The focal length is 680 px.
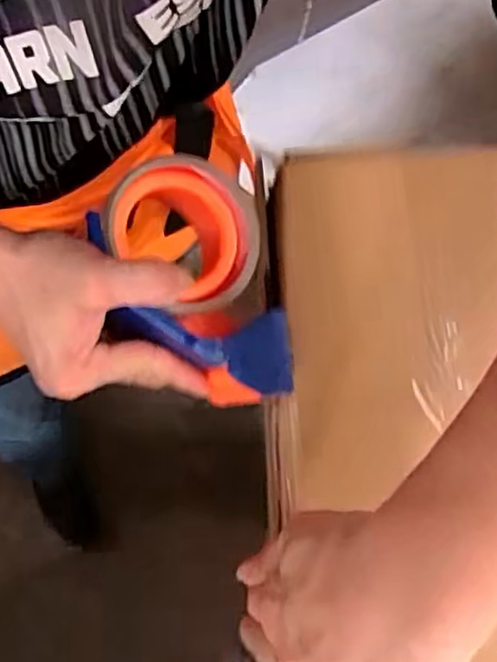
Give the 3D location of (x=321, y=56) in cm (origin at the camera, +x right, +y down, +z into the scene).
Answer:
(14.7, -55.9, 136.7)

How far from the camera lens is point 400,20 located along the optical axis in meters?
1.388

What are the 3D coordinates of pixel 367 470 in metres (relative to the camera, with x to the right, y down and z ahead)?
(0.063, 0.073, 0.379)

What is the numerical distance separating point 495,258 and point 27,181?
0.267m

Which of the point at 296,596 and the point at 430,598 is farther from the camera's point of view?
the point at 296,596

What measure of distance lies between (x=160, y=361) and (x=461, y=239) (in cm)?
18.2

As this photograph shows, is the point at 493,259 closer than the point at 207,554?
Yes

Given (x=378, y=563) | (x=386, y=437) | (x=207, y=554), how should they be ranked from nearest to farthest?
(x=378, y=563) → (x=386, y=437) → (x=207, y=554)

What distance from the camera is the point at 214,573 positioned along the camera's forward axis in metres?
1.327

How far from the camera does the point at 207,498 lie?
53.68 inches

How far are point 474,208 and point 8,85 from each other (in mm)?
259

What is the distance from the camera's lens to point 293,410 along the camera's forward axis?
1.264 ft

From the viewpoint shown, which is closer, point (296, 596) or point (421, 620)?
point (421, 620)

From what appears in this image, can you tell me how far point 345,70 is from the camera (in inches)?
54.01

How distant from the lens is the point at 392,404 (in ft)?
1.261

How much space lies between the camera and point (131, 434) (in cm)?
133.7

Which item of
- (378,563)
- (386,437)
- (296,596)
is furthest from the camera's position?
(386,437)

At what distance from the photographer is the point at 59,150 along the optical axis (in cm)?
34.2

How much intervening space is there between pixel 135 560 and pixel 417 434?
3.353 ft

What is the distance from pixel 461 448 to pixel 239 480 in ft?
3.786

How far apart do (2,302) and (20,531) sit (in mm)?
1126

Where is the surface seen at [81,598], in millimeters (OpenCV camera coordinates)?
(-309, 489, 1280)

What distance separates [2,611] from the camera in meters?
1.288
